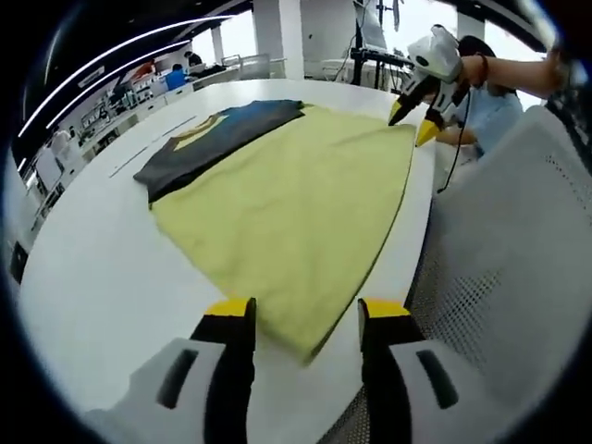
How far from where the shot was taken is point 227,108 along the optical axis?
0.411 metres

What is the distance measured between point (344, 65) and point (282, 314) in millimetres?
2326

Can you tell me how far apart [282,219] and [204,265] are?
79 millimetres

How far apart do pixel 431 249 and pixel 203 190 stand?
0.817 feet

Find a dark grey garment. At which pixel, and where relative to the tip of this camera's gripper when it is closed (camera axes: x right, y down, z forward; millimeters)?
(217,139), offset (-144, -183, 162)

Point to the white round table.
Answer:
[102, 268]

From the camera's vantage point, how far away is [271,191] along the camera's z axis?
7.77 inches

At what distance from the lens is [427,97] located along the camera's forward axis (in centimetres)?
24.2

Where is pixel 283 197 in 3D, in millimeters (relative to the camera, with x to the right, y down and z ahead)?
(-21, -20, 190)

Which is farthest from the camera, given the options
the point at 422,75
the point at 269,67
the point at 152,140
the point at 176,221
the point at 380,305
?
the point at 269,67

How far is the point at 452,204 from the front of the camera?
0.172 meters

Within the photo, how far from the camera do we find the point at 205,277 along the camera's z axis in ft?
0.449

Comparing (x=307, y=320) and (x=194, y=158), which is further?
(x=194, y=158)

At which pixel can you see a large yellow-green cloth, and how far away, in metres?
(296, 203), 0.184 metres

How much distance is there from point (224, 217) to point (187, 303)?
87mm

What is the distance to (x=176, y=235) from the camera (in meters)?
0.164

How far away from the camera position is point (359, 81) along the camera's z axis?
2.468 ft

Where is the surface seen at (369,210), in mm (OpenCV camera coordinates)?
(60, -7, 176)

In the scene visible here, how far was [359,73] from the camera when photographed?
0.721m

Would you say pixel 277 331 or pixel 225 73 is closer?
pixel 277 331
